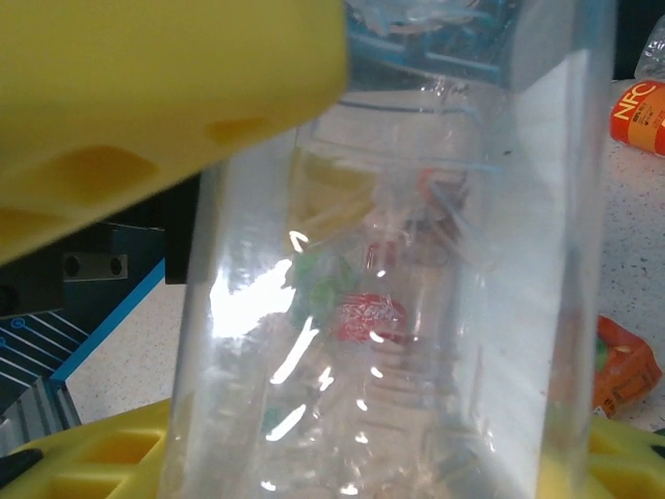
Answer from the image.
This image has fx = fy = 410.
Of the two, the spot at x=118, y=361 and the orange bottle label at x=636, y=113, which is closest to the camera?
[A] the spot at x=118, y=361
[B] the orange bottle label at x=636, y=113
[B]

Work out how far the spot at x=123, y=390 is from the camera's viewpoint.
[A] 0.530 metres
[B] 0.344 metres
[A]

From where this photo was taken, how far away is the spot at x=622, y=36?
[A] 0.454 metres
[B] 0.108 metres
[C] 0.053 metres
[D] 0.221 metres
[A]

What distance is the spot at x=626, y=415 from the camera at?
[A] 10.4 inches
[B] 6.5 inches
[A]

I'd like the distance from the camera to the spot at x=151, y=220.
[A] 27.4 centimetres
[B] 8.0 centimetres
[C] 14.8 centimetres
[C]

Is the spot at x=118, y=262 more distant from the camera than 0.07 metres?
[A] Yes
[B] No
[A]

